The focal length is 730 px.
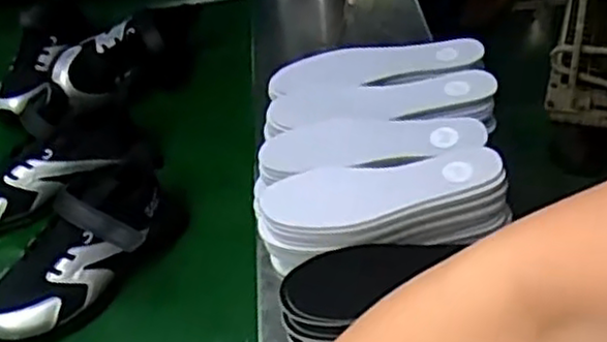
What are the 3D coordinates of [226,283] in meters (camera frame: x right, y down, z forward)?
(-0.076, 0.112, 0.728)

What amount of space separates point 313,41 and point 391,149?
0.569 metres

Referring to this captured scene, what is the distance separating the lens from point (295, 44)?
48.32 inches

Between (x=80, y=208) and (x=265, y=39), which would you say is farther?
(x=265, y=39)

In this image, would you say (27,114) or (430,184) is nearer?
(430,184)

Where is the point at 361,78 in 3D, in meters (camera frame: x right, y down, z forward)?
(0.065, -0.103, 0.813)

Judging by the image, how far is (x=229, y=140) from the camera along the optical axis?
94.8 cm

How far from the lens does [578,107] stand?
180.7cm

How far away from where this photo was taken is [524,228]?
0.310m

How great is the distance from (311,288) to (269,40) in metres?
0.735

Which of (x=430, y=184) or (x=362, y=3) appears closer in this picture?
(x=430, y=184)

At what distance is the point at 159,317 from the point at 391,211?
23.7 centimetres

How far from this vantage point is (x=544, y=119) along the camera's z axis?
186.1 cm

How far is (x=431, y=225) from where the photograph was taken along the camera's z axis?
0.623 metres

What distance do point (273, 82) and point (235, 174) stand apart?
129 mm

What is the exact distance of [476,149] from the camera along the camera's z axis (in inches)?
25.90

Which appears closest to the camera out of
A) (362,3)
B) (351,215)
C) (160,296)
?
(351,215)

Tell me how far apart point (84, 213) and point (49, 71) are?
34.5cm

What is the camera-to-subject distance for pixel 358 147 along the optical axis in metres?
0.681

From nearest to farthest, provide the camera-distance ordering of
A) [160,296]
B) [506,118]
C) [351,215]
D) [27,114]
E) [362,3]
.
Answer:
[351,215], [160,296], [27,114], [362,3], [506,118]

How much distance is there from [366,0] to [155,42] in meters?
0.357

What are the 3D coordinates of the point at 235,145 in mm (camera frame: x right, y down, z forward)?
(-87, -33, 945)

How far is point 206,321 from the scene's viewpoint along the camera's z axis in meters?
0.680
